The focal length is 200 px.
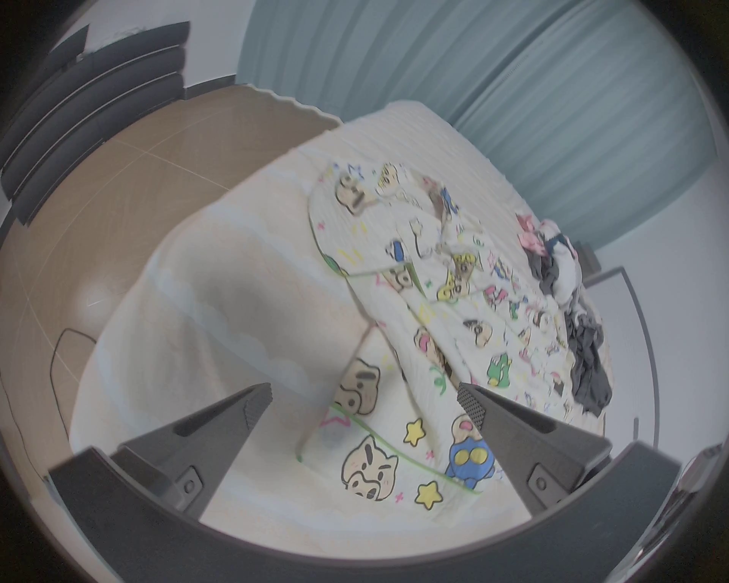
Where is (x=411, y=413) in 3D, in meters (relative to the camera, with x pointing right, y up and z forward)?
(0.034, -0.089, 0.127)

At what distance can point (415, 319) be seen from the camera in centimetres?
15.5

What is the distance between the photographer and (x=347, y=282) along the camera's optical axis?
15.3 cm

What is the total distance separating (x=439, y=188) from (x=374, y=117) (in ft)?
1.04

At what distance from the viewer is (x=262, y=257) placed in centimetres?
13.8

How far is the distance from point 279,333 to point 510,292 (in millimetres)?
272

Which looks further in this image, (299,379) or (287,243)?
(287,243)

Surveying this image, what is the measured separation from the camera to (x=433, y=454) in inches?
4.77

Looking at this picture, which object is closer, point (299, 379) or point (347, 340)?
point (299, 379)

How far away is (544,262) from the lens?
43.6 cm

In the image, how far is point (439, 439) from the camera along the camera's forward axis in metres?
0.13

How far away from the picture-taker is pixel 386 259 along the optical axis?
0.16 m

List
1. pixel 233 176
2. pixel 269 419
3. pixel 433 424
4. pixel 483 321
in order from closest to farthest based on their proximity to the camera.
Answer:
pixel 269 419, pixel 433 424, pixel 483 321, pixel 233 176

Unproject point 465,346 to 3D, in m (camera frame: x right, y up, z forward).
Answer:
(0.099, -0.055, 0.178)

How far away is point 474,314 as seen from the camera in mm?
203

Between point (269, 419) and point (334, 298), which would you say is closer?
point (269, 419)

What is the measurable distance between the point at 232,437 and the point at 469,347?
0.20 m

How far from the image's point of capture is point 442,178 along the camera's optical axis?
1.216ft

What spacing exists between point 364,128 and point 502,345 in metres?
0.44

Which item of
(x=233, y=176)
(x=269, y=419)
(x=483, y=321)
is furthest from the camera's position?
(x=233, y=176)

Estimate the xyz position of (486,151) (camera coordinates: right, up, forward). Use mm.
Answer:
(817, 938, 1009)

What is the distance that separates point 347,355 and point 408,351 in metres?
0.05

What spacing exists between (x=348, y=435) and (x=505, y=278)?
29.1 centimetres
